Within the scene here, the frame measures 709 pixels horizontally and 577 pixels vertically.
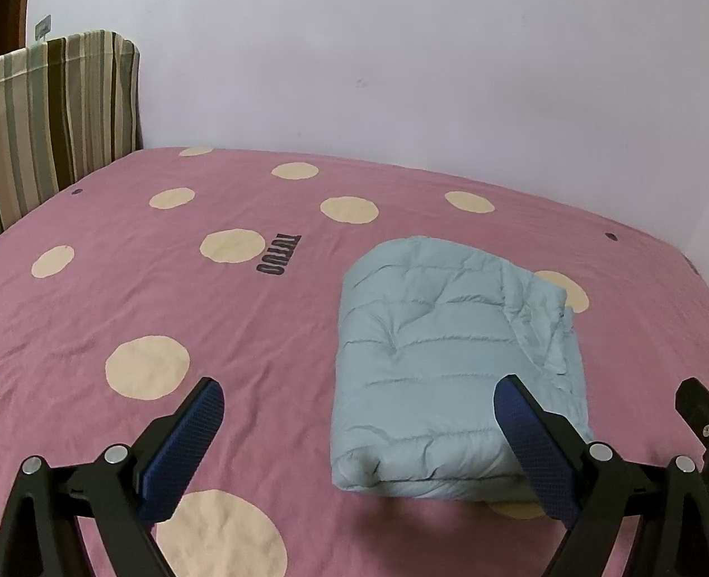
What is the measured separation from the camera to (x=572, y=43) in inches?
21.66

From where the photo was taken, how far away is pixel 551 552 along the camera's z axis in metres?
0.187

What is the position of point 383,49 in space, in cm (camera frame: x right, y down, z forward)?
(6.8, -57.9, 69.7)

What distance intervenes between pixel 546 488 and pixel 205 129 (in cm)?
114.5

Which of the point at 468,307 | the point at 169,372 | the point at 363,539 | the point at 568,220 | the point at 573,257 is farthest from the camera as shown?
the point at 568,220

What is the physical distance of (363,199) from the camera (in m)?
0.673

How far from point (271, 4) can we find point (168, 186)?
55.2 cm

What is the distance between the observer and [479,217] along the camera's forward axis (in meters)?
0.646

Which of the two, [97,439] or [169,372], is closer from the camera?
[97,439]

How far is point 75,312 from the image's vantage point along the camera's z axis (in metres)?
0.363

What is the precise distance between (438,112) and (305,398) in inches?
29.14

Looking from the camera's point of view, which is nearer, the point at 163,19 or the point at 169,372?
the point at 169,372

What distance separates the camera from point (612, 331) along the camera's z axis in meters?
0.404

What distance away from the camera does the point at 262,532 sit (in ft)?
0.671

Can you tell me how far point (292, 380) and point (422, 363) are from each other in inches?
4.96

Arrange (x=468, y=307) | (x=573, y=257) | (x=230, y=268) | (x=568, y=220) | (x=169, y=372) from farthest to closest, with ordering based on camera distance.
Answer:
(x=568, y=220) → (x=573, y=257) → (x=230, y=268) → (x=468, y=307) → (x=169, y=372)

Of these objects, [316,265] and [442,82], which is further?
[442,82]

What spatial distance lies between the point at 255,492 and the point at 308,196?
1.818ft

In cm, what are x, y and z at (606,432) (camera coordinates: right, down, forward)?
(27.0, 15.5, 27.8)

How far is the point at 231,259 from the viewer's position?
19.12 inches

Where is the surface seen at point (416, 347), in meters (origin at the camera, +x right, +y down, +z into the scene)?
(0.060, 0.057, 0.332)

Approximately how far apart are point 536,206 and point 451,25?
0.482 metres

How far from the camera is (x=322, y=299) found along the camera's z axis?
43.0cm
